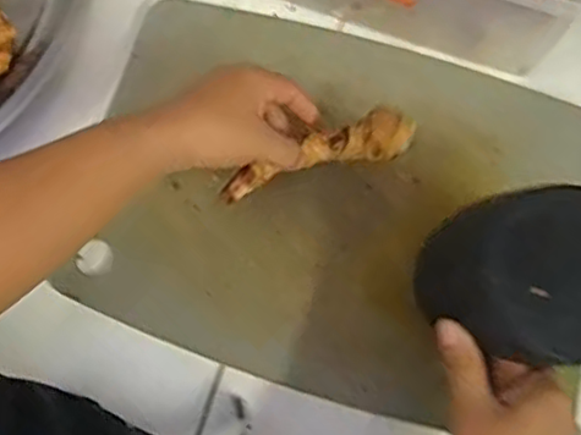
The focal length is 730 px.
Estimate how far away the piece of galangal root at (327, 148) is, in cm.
52.7
